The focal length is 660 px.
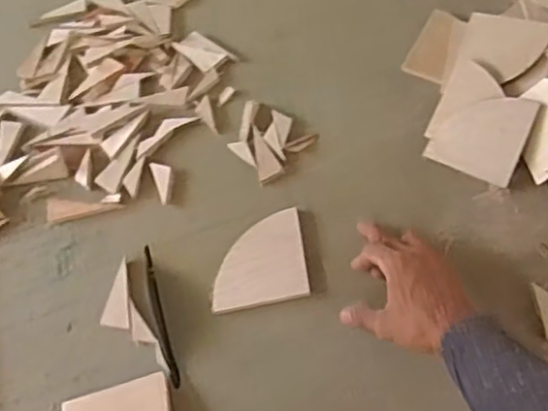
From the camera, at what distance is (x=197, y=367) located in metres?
0.666

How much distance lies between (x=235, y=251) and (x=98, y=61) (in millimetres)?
320

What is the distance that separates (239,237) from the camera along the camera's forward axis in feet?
2.351

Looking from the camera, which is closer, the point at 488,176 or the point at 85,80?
the point at 488,176

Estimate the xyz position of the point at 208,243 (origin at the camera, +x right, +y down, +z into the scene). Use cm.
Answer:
(-6.7, 4.0, 72.2)

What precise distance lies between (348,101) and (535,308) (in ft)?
1.034

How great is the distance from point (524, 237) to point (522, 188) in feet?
0.185

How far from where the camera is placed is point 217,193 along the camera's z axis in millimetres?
747

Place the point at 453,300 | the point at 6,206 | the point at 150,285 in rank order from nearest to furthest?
the point at 453,300 → the point at 150,285 → the point at 6,206

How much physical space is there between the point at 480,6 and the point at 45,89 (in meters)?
0.548

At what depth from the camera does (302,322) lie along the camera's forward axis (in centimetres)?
66.5

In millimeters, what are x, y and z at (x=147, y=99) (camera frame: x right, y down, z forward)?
(-148, -128, 817)

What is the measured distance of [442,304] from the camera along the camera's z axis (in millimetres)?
569

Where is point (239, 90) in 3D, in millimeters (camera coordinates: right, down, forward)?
(-40, -139, 805)

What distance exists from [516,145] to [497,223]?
8.6 cm

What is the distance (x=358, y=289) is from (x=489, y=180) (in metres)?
0.185

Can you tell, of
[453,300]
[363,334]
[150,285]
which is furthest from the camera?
[150,285]

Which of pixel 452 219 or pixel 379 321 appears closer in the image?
pixel 379 321

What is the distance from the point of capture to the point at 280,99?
0.786 m

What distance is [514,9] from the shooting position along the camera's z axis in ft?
2.503

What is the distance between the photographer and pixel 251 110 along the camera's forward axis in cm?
77.7

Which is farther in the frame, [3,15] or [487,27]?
[3,15]

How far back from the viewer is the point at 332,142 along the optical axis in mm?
750
